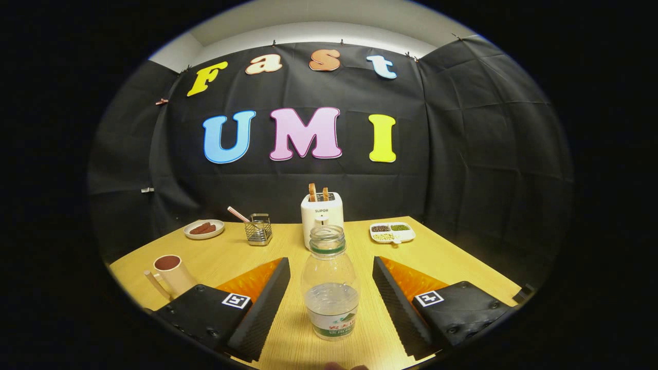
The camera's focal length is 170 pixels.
1. How far back is the plate at (204, 229) relative to the worktop at (462, 262), as seen by the camera in mm?
approx. 226 mm
2. Checking: how far is the spot at (460, 173) from the toaster at (322, 216) in mm?
approx. 790 mm
3. Tell me the distance between the spot at (403, 218) and the worktop at (462, 262). [mm]
approx. 413 mm
4. Estimate how far from the lens the toaster at (322, 216) is. [mm]
approx. 444 mm
5. what is distance of the spot at (427, 213) to the camera
[mm]
approx. 894 mm
